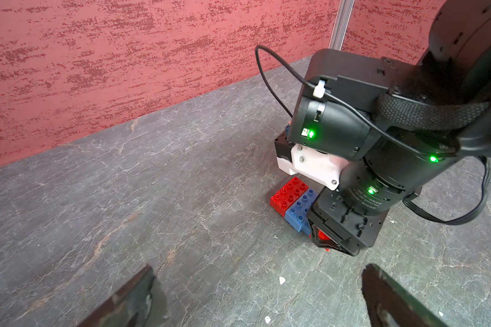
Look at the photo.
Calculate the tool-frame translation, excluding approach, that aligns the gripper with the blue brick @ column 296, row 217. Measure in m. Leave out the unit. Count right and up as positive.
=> +0.056, -0.135
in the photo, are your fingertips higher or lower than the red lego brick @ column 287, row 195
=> lower
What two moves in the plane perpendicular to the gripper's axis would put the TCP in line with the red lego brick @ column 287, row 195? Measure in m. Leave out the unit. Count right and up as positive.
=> +0.046, -0.121
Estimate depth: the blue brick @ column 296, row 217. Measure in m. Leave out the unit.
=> 0.322
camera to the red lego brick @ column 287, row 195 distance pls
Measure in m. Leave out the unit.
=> 0.346
